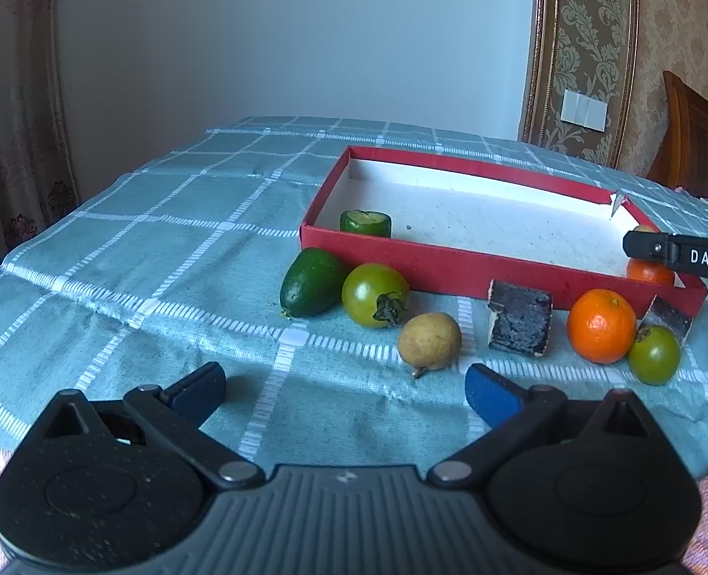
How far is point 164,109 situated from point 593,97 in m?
1.139

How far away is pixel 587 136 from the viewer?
0.812 metres

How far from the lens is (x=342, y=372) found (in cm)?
16.3

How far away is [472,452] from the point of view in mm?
64

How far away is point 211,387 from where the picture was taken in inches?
5.10

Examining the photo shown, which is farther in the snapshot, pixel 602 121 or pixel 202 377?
pixel 602 121

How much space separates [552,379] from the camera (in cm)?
16.3

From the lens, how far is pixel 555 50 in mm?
668

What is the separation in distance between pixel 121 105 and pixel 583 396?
1.039 m

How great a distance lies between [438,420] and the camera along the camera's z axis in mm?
143

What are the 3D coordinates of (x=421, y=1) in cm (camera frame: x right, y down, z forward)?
(16.3, -66.9, 65.1)

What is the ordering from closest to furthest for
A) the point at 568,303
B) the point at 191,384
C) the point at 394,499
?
the point at 394,499 → the point at 191,384 → the point at 568,303

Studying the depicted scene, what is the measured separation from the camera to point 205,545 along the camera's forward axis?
4.0 centimetres

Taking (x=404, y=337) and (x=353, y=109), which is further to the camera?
(x=353, y=109)

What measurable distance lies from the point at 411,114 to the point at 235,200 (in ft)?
2.185

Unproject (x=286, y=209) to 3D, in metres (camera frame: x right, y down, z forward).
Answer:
(-0.056, -0.065, 0.300)

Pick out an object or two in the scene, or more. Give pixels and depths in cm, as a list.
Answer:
- bench (169, 241): 24.8 cm

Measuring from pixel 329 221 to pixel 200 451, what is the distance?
8.78 inches
